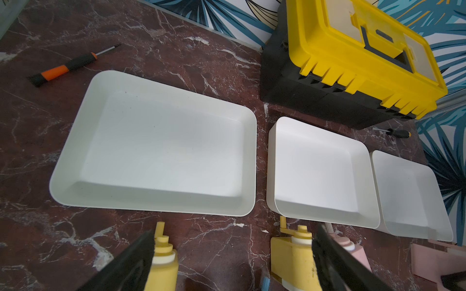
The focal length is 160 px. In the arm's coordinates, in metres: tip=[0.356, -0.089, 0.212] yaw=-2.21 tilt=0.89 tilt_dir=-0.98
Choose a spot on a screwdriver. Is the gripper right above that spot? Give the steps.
Screwdriver: pixel (41, 78)
Where the gripper would land: (187, 219)
Offset right in the image ≈ -0.230 m
Offset up in the image ≈ 0.188 m
Image right, in the arm's axes = (cos(yaw), sin(yaw)) = (cos(-2.21), sin(-2.21)) = (-0.597, -0.803)
Image up, in the arm's axes = (-sin(yaw), cos(yaw)) = (0.803, -0.597)
Move = offset right * image right + offset up * image up = -0.230 * (-0.597, -0.803) + 0.188 * (0.803, -0.597) = (0.288, 0.072) m
New position = tip + move = (0.356, -0.089) + (0.288, 0.072) = (0.644, -0.017) m
Distance to move = sqrt(0.288^2 + 0.072^2) = 0.297 m
Lined up (within 0.02 m)? 0.297 >= 0.02, so no
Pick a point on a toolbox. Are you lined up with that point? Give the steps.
Toolbox: pixel (350, 69)
Where the gripper would land: (187, 219)
Offset right in the image ≈ 0.218 m
Offset up in the image ≈ 0.214 m
Image right, in the arm's axes = (cos(yaw), sin(yaw)) = (cos(-2.21), sin(-2.21)) = (-0.597, -0.803)
Image up, in the arm's axes = (-sin(yaw), cos(yaw)) = (0.803, -0.597)
Move = offset right * image right + offset up * image up = 0.218 * (-0.597, -0.803) + 0.214 * (0.803, -0.597) = (0.042, -0.303) m
New position = tip + move = (0.356, -0.089) + (0.042, -0.303) = (0.398, -0.392) m
Distance to move = sqrt(0.042^2 + (-0.303)^2) = 0.306 m
Lined up (within 0.02 m)? 0.306 >= 0.02, so no
